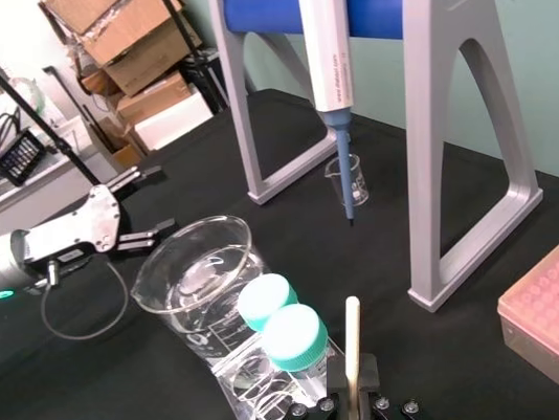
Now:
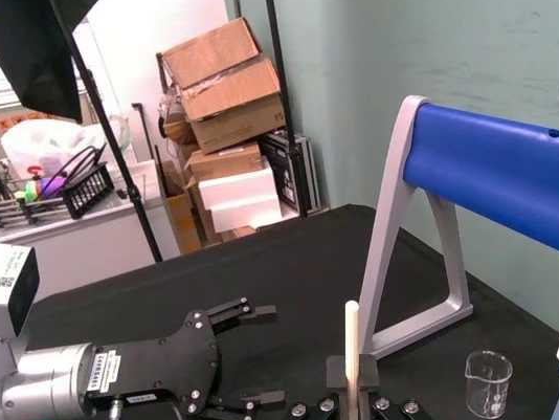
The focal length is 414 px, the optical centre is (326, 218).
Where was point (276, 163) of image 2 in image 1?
[203, 86]
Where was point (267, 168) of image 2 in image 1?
[195, 93]
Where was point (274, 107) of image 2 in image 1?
[182, 28]
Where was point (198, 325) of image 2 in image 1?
[101, 195]
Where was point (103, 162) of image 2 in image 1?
[25, 128]
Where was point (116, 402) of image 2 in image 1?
[51, 262]
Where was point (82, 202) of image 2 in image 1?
[20, 171]
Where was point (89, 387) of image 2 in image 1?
[25, 257]
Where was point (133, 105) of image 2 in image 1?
[44, 70]
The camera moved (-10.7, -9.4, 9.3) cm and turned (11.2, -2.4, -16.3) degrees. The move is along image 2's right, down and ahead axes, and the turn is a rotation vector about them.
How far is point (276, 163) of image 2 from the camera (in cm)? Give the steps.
In image 1: (203, 86)
Lens distortion: small
Corrected for the turn = (203, 86) rotated by (-11.2, 2.4, 16.3) degrees = (255, 146)
Parallax in x = 255 − 276 = -21 px
Pixels from centre = 255 − 326 = -71 px
Depth = (focal length × move right − pixels from centre × move ahead) ÷ parallax = (414 × (-10.7) − (-71) × 9.3) ÷ (-21) = (-4429.8 − (-660.3)) ÷ (-21) = -3769.5 ÷ (-21) = 179.5 cm
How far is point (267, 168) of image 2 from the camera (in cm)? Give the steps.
In image 1: (195, 93)
Lens distortion: small
Corrected for the turn = (195, 93) rotated by (-11.2, 2.4, 16.3) degrees = (246, 150)
Parallax in x = 246 − 267 = -21 px
Pixels from centre = 246 − 326 = -80 px
Depth = (focal length × move right − pixels from centre × move ahead) ÷ parallax = (414 × (-10.7) − (-80) × 9.3) ÷ (-21) = (-4429.8 − (-744)) ÷ (-21) = -3685.8 ÷ (-21) = 175.5 cm
